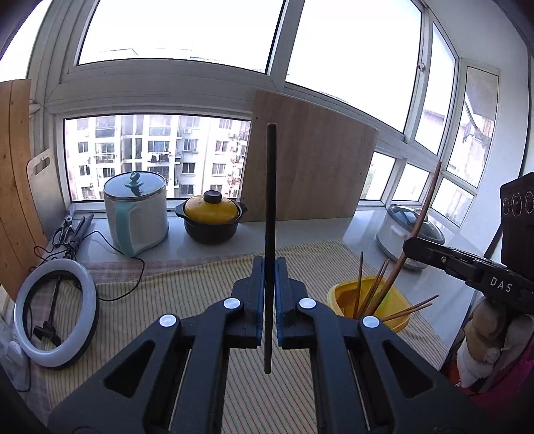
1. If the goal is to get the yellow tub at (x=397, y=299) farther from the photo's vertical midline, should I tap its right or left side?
left
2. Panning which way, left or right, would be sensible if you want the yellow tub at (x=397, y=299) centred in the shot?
right
